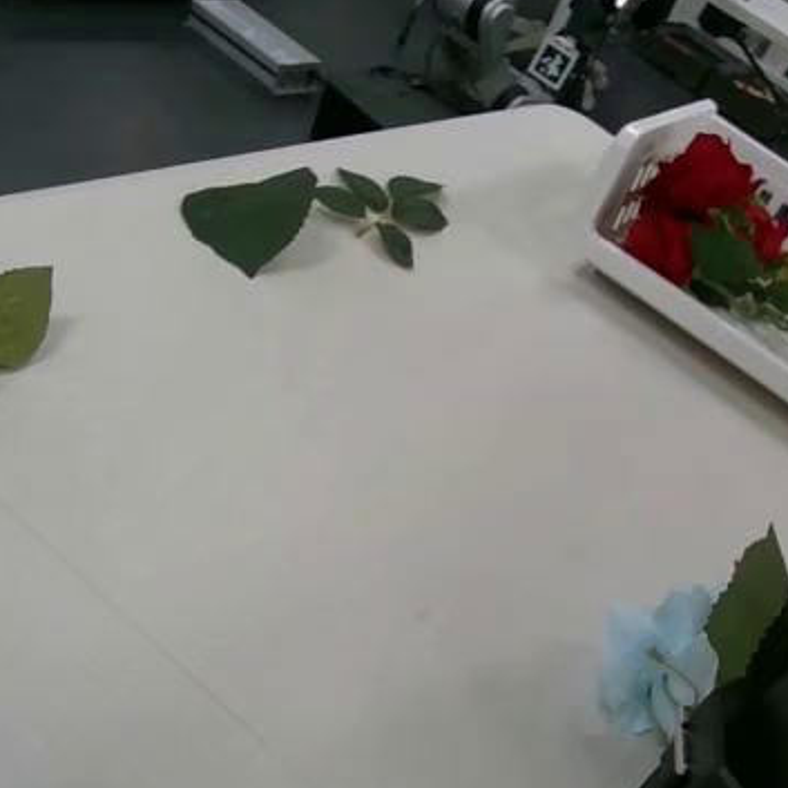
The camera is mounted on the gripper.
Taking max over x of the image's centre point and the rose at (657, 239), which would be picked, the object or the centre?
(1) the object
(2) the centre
1
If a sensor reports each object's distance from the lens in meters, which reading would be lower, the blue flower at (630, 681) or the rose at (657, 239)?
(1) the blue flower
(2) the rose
1
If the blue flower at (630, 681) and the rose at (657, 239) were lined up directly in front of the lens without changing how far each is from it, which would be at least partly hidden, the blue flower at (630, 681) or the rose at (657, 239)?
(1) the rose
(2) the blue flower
1
